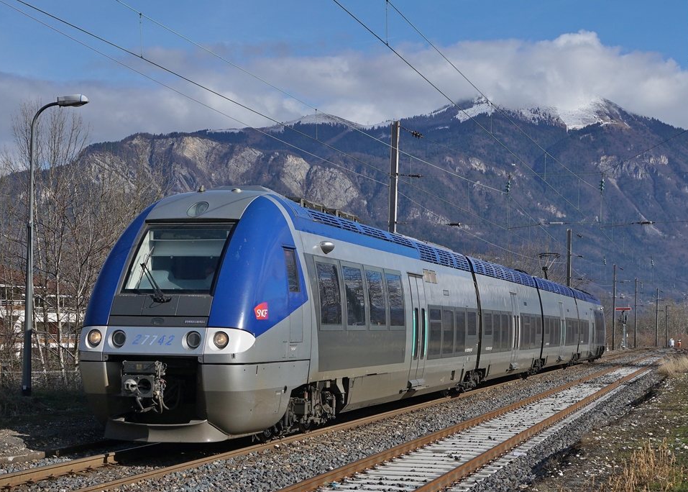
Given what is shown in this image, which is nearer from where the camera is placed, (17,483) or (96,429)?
(17,483)

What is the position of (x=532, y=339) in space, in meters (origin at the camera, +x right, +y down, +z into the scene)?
(6.36, 3.15, 28.42)

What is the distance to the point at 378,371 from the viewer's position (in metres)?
14.7

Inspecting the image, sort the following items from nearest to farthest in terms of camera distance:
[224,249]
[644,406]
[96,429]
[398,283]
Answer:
[224,249]
[96,429]
[398,283]
[644,406]

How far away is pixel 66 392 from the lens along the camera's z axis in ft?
58.4

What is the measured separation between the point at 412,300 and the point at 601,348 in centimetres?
3343

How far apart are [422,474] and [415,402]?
390 inches

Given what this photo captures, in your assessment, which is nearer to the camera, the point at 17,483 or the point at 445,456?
the point at 17,483

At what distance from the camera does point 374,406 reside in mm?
18430

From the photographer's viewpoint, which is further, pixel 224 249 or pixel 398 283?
pixel 398 283

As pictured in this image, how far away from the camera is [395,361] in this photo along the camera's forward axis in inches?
609

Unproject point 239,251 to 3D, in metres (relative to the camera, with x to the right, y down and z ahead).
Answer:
(-1.39, 0.07, 11.08)

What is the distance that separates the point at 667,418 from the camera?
1730cm

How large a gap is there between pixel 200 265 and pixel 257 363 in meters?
1.55

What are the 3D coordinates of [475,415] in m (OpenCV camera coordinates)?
(2.71, 3.49, 17.31)

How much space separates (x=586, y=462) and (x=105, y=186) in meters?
28.2

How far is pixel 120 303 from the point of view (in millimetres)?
11026

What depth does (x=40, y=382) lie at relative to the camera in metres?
19.6

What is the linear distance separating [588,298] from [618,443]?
30592 millimetres

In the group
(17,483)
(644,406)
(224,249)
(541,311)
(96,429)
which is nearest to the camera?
(17,483)

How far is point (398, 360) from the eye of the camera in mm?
15624

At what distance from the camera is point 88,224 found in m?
29.6

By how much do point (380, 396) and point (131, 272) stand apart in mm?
5778
